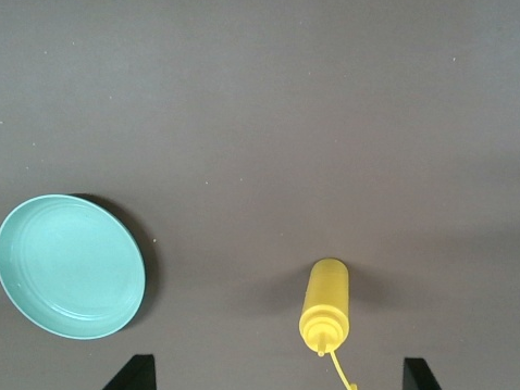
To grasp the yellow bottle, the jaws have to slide right.
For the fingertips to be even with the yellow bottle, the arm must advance 23.5 centimetres.
